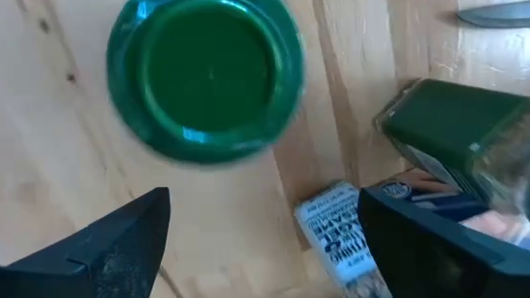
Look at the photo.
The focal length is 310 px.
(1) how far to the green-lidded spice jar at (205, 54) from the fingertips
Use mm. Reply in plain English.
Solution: 59 mm in a straight line.
